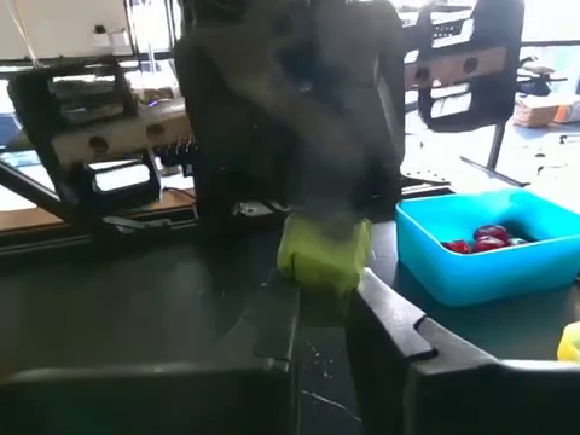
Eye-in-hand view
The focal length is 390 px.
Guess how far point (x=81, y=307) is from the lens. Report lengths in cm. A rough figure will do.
40 centimeters
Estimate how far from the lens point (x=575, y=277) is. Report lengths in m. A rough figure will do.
0.42 meters
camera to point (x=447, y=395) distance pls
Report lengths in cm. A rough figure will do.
5 centimeters
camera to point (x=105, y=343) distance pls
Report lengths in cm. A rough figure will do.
36 centimeters
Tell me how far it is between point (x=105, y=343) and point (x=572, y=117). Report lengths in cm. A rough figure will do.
522 centimeters
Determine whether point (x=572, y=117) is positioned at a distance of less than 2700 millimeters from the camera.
nope
